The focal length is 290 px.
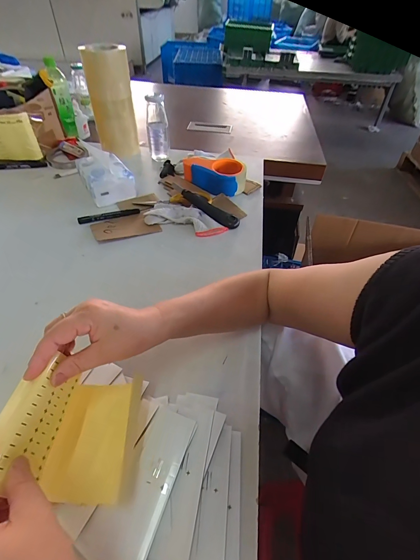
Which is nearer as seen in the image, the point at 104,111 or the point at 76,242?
the point at 76,242

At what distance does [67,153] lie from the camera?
0.84 metres

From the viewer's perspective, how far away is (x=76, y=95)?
997 mm

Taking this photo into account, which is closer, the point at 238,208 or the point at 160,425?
the point at 160,425

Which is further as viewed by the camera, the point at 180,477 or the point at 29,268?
the point at 29,268

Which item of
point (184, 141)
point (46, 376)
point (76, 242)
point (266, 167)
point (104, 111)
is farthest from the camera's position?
point (184, 141)

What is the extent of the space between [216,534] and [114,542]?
0.10m

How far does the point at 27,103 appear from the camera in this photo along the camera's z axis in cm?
73.2

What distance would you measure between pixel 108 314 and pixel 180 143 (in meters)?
0.89

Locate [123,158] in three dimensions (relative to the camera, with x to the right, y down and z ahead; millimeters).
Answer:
(-260, -366, 882)

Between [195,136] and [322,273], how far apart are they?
2.666ft

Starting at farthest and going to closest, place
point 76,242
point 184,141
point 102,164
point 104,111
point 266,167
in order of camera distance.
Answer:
point 184,141, point 266,167, point 104,111, point 102,164, point 76,242

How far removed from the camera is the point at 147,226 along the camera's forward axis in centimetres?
62.8

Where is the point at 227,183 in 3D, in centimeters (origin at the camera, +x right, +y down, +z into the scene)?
(4.1, -22.8, 69.2)

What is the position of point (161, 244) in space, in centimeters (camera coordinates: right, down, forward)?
(-9.9, -7.2, 59.3)

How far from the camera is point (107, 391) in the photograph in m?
0.35

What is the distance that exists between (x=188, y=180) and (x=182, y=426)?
597 mm

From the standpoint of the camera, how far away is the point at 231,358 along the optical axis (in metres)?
0.42

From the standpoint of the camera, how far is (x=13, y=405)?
0.863ft

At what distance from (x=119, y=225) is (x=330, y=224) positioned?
55.6cm

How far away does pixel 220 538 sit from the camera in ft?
0.93

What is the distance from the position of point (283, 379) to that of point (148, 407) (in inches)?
8.96

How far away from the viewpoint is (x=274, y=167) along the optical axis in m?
0.91
